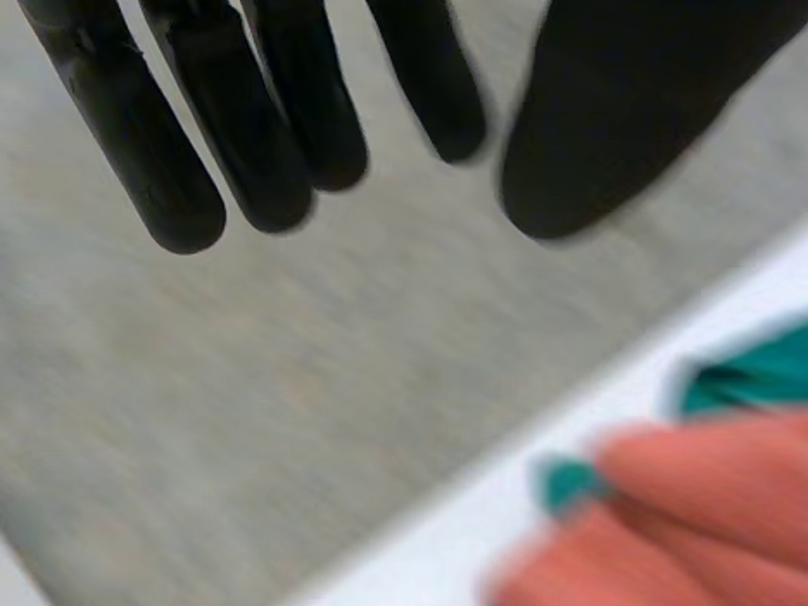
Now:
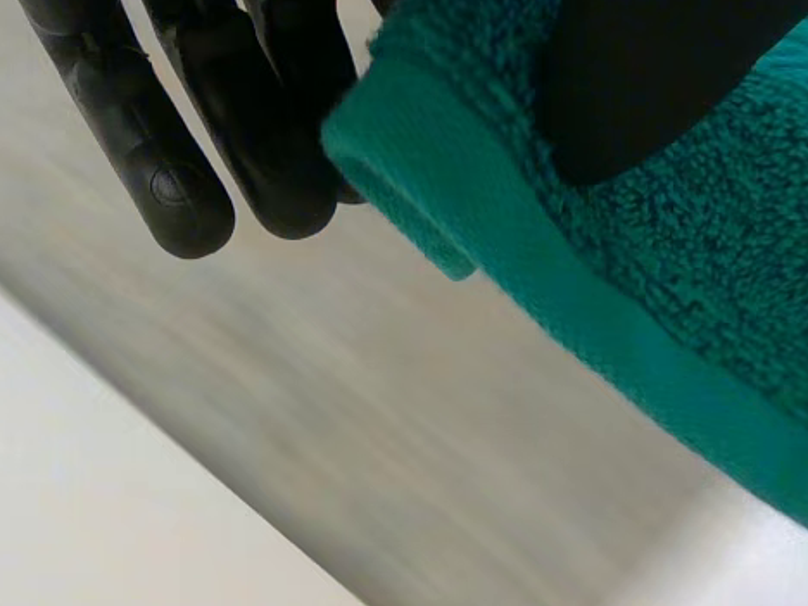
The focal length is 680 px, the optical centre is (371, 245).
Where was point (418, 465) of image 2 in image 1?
[53, 388]
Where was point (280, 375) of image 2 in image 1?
out of view
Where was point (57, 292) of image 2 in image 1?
out of view
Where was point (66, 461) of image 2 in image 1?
out of view
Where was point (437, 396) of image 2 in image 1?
[91, 329]
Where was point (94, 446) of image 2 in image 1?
out of view
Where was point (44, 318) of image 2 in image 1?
out of view
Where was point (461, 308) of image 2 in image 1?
[139, 256]
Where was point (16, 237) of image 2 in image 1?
out of view
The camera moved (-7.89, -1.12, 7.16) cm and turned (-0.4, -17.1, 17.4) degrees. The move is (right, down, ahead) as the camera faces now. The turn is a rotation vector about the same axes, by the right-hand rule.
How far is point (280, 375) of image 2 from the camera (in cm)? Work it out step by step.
Same point in image 1: out of view, so can't triangulate
Estimated depth ≈ 53.4 cm
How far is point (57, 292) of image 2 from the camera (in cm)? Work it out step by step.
Same point in image 1: out of view, so can't triangulate
Estimated depth ≈ 55.4 cm
